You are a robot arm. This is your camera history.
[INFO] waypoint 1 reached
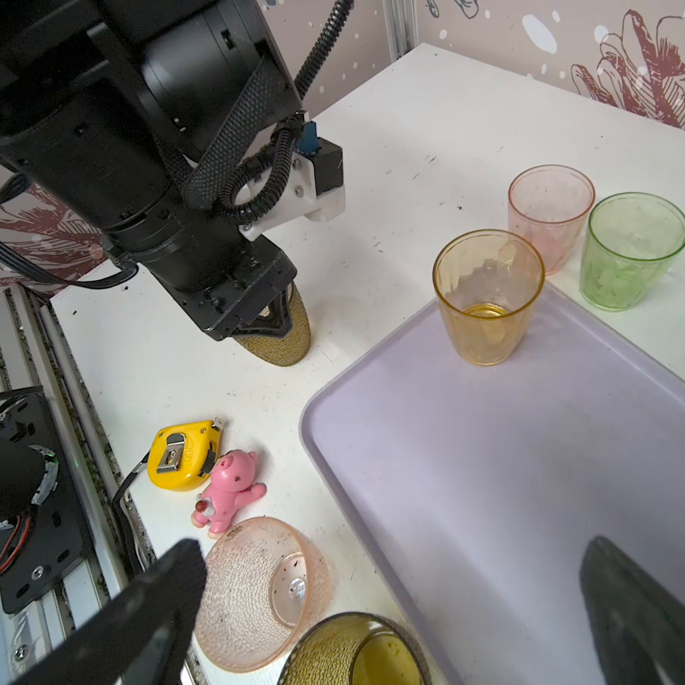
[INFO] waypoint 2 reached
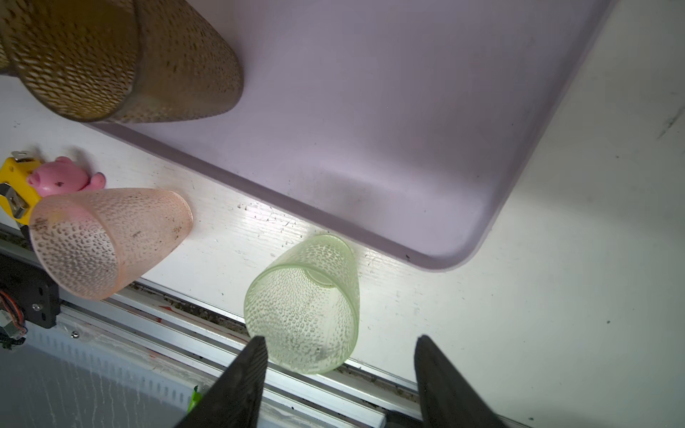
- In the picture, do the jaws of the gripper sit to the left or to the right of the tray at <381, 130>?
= left
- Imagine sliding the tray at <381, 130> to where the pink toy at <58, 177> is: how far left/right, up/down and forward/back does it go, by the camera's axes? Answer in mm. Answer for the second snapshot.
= left by 284, down by 28, forward by 37
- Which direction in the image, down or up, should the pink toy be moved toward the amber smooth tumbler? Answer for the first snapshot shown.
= up
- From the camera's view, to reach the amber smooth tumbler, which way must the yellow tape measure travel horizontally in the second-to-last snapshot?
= right
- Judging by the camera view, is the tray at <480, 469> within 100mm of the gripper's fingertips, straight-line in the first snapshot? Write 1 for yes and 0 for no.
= 0
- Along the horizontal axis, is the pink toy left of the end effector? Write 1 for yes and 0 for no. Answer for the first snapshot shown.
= 1
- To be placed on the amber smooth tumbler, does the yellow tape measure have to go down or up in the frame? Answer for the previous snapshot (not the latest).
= up
